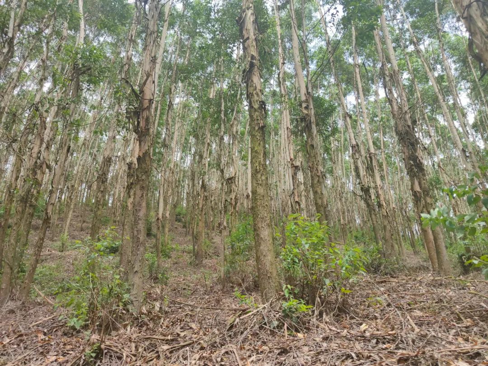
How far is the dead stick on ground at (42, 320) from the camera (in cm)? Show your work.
Edges: (29, 326), (57, 314)
Actual size ≈ 43.7 cm
Apparent size = √((57 − 29)² + (326 − 314)²) = 30 px
Focal length ≈ 250 px
Distance = focal length × actual size ÷ apparent size = 250 × 43.7 ÷ 30 = 364.2 cm
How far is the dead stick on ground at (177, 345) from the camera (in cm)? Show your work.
Edges: (162, 350), (195, 341)
Actual size ≈ 36.4 cm
Apparent size = √((195 − 162)² + (350 − 341)²) = 34 px
Distance = focal length × actual size ÷ apparent size = 250 × 36.4 ÷ 34 = 267.6 cm
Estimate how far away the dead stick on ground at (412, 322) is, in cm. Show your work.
Edges: (406, 315), (418, 331)
Actual size ≈ 20.1 cm
Apparent size = √((418 − 406)² + (331 − 315)²) = 20 px
Distance = focal length × actual size ÷ apparent size = 250 × 20.1 ÷ 20 = 251.2 cm
